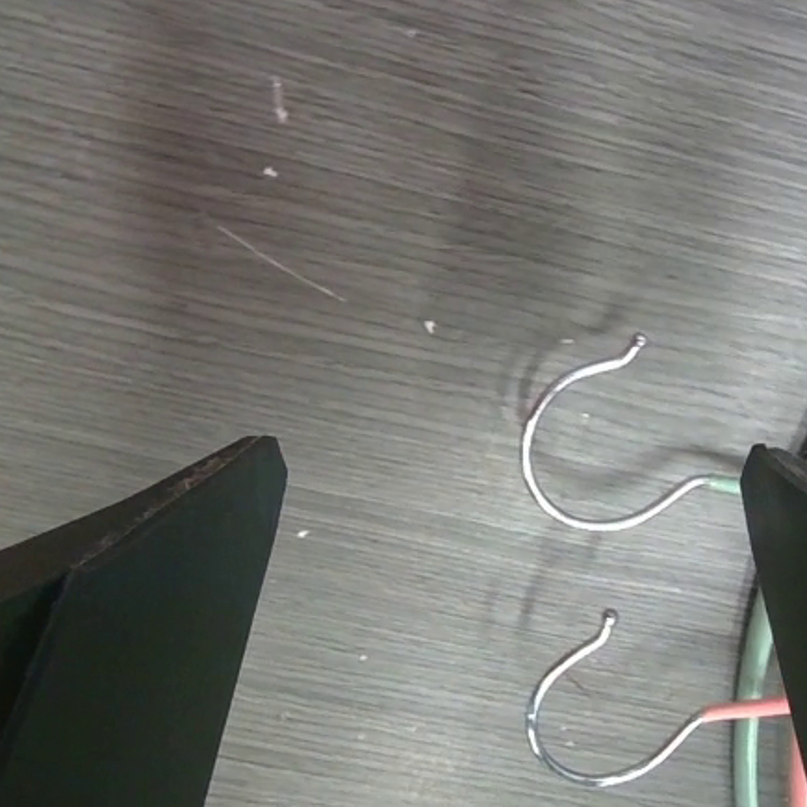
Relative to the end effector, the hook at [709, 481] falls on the right.
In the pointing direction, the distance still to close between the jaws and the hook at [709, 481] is 39 mm.
